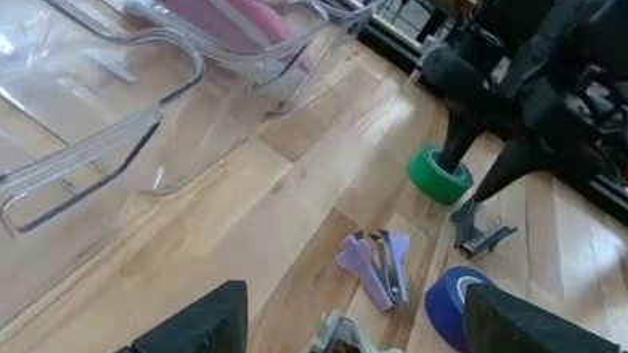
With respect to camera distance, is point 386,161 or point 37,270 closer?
point 37,270

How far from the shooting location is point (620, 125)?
16.27 inches

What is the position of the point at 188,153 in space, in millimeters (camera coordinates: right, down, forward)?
(-87, -15, 361)

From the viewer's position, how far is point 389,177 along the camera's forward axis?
0.478m

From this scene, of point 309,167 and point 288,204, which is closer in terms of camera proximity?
point 288,204

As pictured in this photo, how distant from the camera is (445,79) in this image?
17.83 inches

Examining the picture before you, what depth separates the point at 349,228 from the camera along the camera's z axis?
38.3 cm

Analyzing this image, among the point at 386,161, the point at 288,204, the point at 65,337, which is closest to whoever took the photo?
the point at 65,337

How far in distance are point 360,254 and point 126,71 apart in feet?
0.733

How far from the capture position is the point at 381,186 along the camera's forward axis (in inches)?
17.95

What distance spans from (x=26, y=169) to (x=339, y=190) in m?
0.228

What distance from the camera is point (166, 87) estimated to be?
0.410 metres

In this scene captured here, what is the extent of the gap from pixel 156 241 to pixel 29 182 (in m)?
0.070

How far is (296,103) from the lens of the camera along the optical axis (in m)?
0.500

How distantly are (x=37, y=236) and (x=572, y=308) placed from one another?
430 mm

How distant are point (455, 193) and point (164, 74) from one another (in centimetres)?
27.7

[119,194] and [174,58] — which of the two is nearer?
[119,194]

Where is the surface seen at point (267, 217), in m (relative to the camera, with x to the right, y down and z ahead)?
(-0.031, 0.028, 0.347)

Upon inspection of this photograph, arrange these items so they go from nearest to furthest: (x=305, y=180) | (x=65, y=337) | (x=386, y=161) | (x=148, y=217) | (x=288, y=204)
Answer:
(x=65, y=337)
(x=148, y=217)
(x=288, y=204)
(x=305, y=180)
(x=386, y=161)

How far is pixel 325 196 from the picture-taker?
0.400 metres

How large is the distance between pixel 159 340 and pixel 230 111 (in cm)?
36.5

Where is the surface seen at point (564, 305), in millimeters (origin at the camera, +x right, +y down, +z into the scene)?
(223, 115, 454)

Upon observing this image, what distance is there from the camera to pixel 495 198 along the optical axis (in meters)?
0.568
